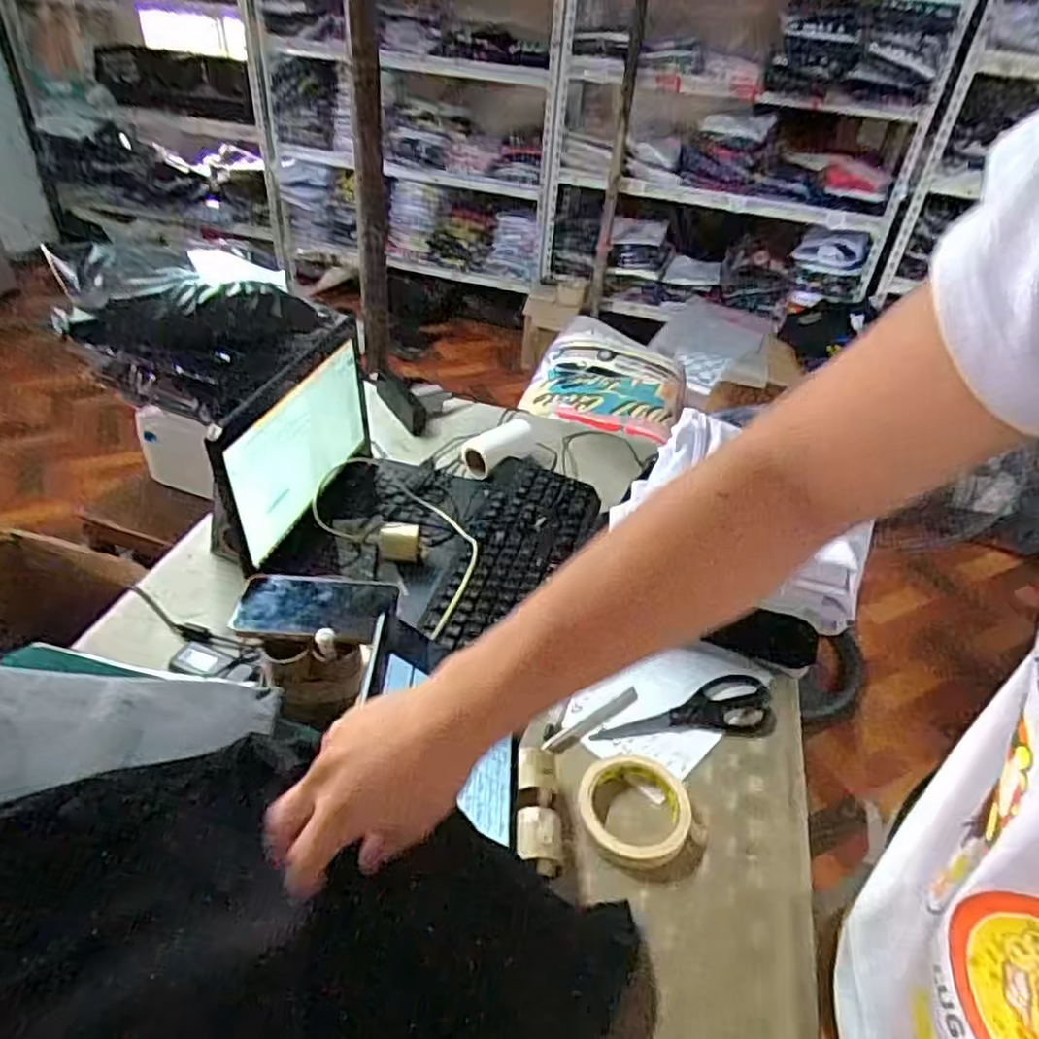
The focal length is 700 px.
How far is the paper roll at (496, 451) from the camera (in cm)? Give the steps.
Edges: (463, 463), (532, 428)
Real span across the line of sight ≈ 11.6 cm
Span in pixels = √((532 - 463)² + (463 - 428)²) = 77 px
Depth = focal length × real span / span in pixels = 700 × 11.6 / 77 = 105.5 cm
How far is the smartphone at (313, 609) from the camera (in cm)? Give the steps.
Edges: (238, 602), (395, 611)
Real span across the line of sight ≈ 14.5 cm
Span in pixels = √((395 - 238)² + (611 - 602)²) = 157 px
Depth = focal length × real span / span in pixels = 700 × 14.5 / 157 = 64.6 cm
